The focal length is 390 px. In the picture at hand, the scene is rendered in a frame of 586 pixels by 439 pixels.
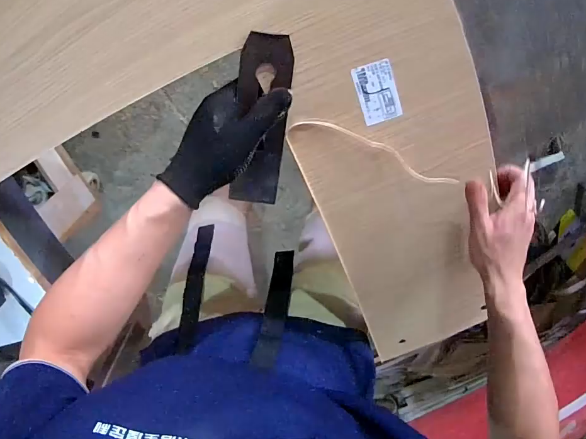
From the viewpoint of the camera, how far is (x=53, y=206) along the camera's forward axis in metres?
0.97

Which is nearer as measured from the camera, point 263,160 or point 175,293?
point 263,160

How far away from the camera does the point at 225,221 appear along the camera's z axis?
74.7cm

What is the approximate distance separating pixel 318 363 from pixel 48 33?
0.51 meters

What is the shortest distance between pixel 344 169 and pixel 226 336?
0.27 metres

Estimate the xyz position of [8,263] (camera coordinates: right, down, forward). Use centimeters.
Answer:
(-42.3, 8.2, 47.2)

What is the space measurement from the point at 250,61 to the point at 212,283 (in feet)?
1.26

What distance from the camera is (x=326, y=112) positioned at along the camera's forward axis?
371 millimetres

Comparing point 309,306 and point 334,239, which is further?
point 309,306

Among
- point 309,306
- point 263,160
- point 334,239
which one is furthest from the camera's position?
point 309,306

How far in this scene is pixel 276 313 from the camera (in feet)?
1.84

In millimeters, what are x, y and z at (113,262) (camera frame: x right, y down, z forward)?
(-162, 43, 328)

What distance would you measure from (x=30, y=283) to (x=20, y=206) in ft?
0.40

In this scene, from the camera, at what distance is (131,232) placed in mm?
334

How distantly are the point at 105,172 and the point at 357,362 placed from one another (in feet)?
3.65

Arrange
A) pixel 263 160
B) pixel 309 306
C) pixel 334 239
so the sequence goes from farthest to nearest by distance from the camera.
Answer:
pixel 309 306 → pixel 334 239 → pixel 263 160

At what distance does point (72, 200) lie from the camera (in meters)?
1.00

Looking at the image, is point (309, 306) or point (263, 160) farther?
point (309, 306)

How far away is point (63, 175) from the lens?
0.97 meters

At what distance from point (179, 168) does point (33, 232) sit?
35.3 cm

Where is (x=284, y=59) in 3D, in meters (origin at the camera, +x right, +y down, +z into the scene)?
(-0.005, -0.148, 0.340)

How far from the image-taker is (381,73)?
0.35 metres

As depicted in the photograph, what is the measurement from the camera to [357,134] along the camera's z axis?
1.251 ft
